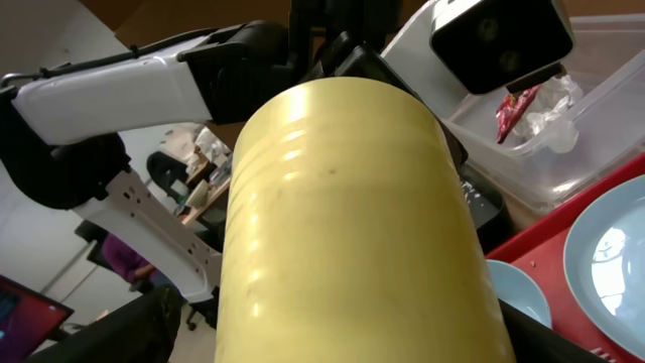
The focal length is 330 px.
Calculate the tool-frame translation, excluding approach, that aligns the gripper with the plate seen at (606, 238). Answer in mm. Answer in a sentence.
It's 264 millimeters to the right and 102 millimeters down in the gripper's frame.
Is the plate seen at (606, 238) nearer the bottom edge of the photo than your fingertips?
No.
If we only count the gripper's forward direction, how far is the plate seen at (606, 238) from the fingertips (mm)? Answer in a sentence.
The axial distance from the jaws to the plate seen at (606, 238) is 181 millimeters.
